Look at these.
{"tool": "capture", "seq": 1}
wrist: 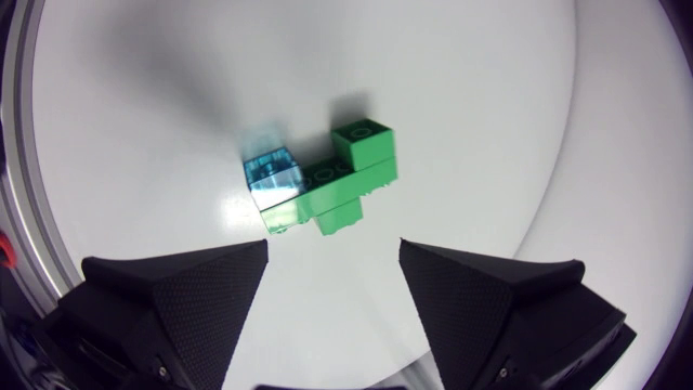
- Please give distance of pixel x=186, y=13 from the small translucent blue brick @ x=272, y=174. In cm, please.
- 11.2 cm
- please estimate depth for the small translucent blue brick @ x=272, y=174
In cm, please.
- 13.4 cm
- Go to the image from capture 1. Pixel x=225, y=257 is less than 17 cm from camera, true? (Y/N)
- Y
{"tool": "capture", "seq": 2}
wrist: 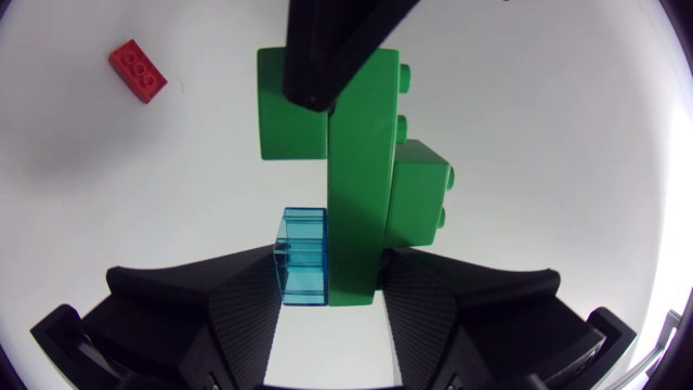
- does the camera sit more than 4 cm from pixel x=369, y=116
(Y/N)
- Y
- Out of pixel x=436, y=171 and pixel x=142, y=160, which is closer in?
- pixel x=436, y=171
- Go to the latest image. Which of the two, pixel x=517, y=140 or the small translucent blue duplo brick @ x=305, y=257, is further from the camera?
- pixel x=517, y=140
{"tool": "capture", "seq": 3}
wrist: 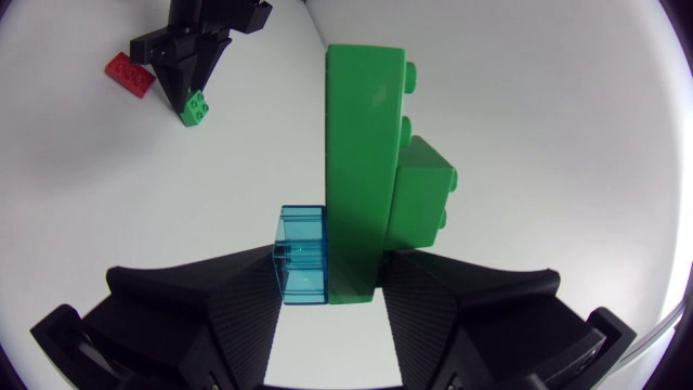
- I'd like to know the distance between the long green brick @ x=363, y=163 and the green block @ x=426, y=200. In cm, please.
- 3.2 cm
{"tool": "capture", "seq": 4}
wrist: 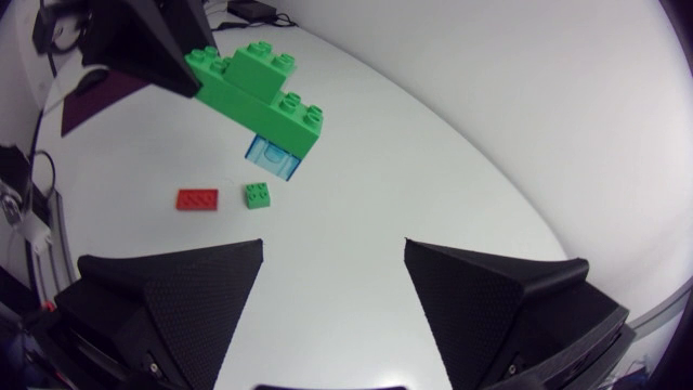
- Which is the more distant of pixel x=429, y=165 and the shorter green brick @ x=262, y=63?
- pixel x=429, y=165
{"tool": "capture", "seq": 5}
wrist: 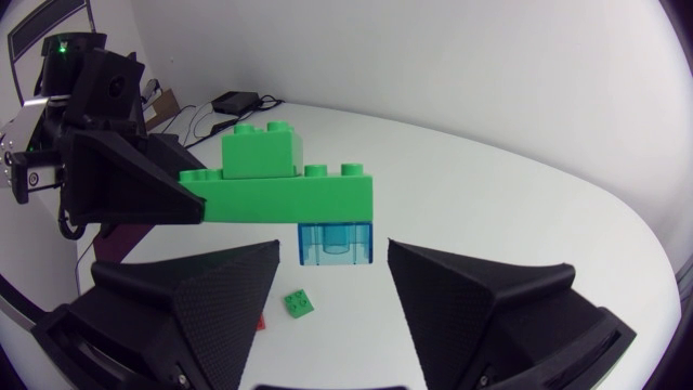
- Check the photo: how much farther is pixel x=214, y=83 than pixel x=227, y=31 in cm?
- 32.4 cm
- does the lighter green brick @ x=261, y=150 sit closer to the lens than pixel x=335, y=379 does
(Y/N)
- Y
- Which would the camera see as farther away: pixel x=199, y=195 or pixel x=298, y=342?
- pixel x=298, y=342
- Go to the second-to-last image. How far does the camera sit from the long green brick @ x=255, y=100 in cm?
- 12.0 cm
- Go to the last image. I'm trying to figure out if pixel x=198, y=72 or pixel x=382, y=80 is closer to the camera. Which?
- pixel x=382, y=80
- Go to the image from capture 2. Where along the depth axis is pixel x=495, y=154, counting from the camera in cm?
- 57.0 cm
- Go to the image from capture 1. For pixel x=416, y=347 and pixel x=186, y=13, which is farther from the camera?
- pixel x=416, y=347
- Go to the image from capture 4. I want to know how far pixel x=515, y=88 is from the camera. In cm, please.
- 45.0 cm
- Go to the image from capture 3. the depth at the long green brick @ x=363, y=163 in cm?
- 8.7 cm
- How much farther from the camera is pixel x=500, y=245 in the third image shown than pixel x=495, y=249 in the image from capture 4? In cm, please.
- 15.9 cm
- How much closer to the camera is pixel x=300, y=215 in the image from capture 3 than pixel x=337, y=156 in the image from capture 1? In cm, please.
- 5.8 cm
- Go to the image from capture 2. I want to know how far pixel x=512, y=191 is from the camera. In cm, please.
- 54.8 cm
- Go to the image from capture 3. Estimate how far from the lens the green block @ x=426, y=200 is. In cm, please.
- 9.7 cm
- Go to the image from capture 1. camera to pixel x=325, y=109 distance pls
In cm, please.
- 16.1 cm
